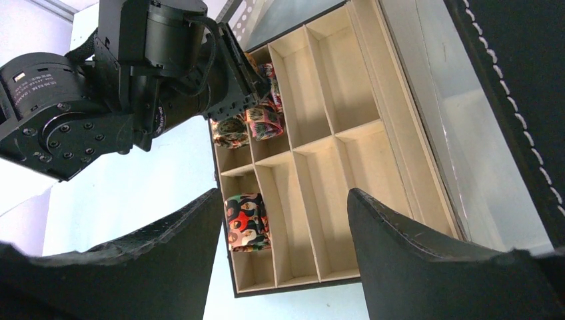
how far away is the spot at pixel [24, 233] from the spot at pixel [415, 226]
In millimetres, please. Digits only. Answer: 911
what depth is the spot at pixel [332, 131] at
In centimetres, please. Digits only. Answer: 35.3
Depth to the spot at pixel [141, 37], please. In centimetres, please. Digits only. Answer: 20.3
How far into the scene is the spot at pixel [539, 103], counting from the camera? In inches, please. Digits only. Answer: 2.8
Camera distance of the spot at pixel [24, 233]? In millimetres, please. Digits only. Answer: 687
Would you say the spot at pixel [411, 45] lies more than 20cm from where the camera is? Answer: Yes
